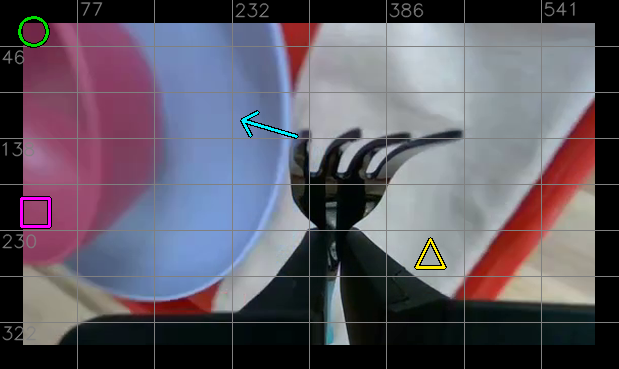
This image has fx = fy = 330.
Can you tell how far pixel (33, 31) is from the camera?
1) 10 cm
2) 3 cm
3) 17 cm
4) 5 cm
3
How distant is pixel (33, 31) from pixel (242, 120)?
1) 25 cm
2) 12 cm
2
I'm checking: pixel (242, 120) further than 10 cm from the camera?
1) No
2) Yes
2
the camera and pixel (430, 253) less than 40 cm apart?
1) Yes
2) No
1
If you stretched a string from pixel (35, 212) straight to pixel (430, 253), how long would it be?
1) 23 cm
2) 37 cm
1
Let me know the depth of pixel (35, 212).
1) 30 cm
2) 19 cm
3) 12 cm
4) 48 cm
2
